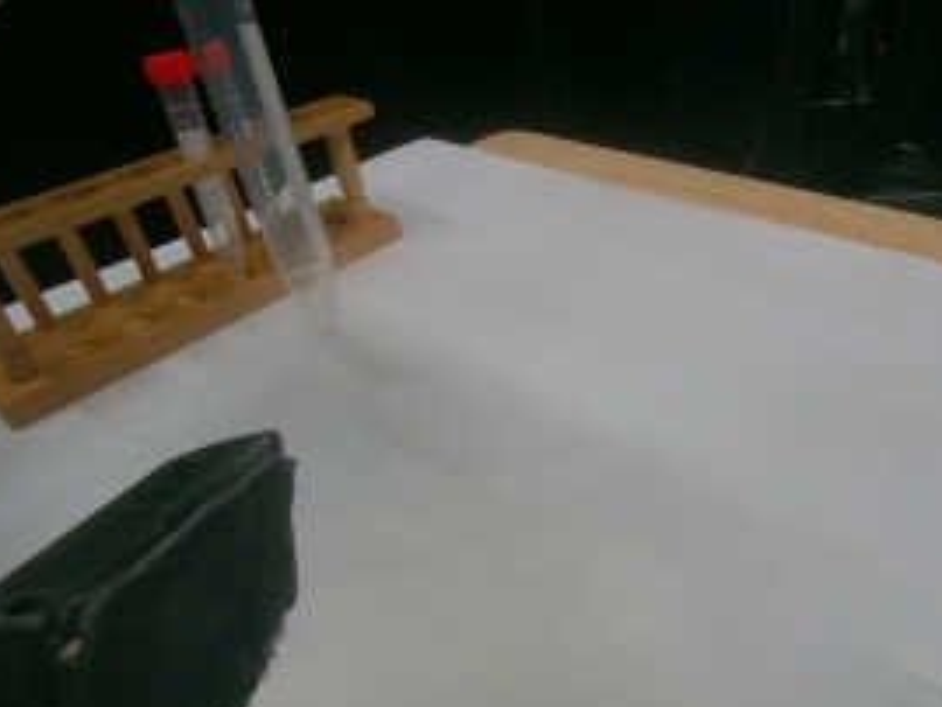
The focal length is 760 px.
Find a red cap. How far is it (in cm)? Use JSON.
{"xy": [169, 68], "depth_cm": 36.4}
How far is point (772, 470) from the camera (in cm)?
29.5
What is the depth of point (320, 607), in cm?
25.9
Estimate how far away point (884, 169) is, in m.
2.013
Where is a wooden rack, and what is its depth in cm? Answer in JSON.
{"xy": [40, 365], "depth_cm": 37.2}
